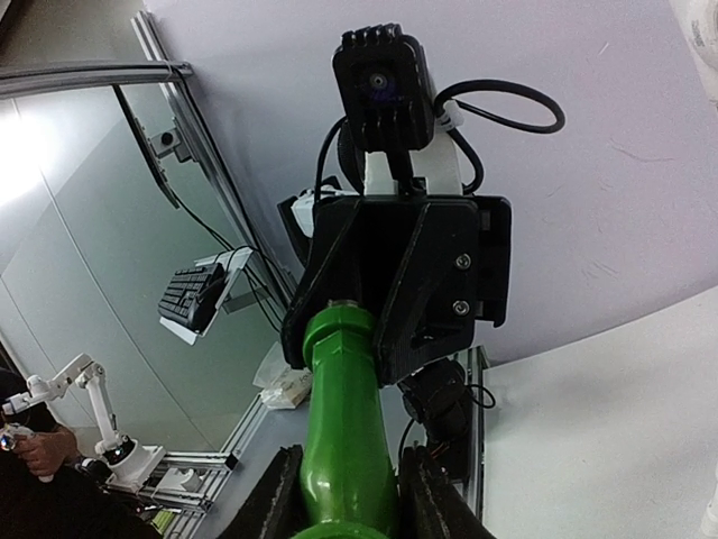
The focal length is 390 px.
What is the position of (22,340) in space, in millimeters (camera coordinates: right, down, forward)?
(-2239, 482, 1951)

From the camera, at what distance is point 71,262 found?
1.37 m

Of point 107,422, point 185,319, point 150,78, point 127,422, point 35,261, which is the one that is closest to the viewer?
point 150,78

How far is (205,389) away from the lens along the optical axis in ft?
4.70

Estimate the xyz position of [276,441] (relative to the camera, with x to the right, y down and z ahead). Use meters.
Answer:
(-0.161, 0.371, 0.771)

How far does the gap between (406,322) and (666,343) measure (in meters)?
0.61

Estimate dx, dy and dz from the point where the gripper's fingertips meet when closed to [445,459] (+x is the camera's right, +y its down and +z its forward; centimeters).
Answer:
(13.7, 22.6, 41.4)

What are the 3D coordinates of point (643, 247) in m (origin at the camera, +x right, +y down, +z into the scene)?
(0.495, -0.038, 0.526)

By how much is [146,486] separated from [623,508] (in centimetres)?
97.3

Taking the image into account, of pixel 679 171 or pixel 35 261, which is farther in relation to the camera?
pixel 35 261

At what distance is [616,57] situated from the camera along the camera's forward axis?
428 millimetres

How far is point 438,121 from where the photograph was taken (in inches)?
6.53

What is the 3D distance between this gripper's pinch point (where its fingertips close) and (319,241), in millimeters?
91

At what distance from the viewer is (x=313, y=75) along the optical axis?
1.873 ft

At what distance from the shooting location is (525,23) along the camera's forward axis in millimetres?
451

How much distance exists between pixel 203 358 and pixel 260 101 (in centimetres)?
105.4

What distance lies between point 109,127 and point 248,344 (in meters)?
0.87

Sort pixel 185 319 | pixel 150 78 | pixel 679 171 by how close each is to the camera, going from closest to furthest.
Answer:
pixel 679 171
pixel 150 78
pixel 185 319

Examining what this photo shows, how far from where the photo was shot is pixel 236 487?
673 millimetres

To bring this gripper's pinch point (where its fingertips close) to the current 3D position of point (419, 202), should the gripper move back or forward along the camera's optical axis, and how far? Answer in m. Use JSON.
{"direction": "forward", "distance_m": 0.076}

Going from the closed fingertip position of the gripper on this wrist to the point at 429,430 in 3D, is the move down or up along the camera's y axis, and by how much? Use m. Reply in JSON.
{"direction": "down", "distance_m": 0.188}

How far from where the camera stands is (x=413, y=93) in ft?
0.48

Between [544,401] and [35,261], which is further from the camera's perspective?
[35,261]

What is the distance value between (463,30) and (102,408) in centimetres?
108.8

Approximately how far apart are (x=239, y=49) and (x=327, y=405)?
66.6 cm

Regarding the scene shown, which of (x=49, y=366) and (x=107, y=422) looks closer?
(x=107, y=422)

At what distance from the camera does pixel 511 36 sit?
1.533 ft
